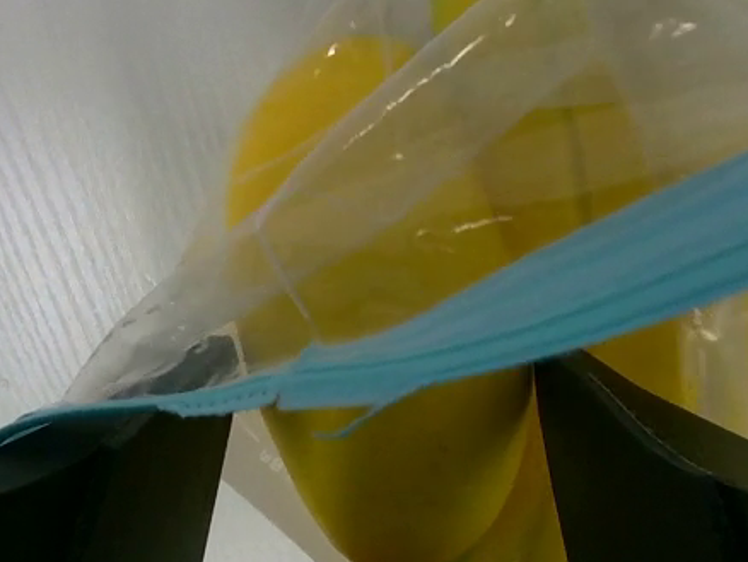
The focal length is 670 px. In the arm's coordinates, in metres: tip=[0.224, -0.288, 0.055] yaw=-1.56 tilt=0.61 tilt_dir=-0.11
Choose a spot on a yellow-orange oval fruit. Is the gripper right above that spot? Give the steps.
Yellow-orange oval fruit: pixel (403, 439)
Spot straight below the gripper: (381, 353)
Gap right in the image ≈ 0.003 m
Gap up in the image ≈ -0.009 m
Image right, in the arm's axes = (cos(yaw), sin(yaw)) = (cos(-1.56), sin(-1.56)) = (0.011, -1.000)
Image up, in the arm's axes = (-sin(yaw), cos(yaw)) = (1.000, 0.011)
Move = gap right × image right + gap up × image up = 0.003 × (0.011, -1.000) + (-0.009) × (1.000, 0.011) = (-0.009, -0.003) m
Goal = tip + move = (0.224, -0.288) + (-0.009, -0.003) = (0.215, -0.291) m
Distance to move = √((-0.009)² + (-0.003)²) = 0.009 m
Lined up (within 0.02 m)? 0.009 < 0.02, so yes
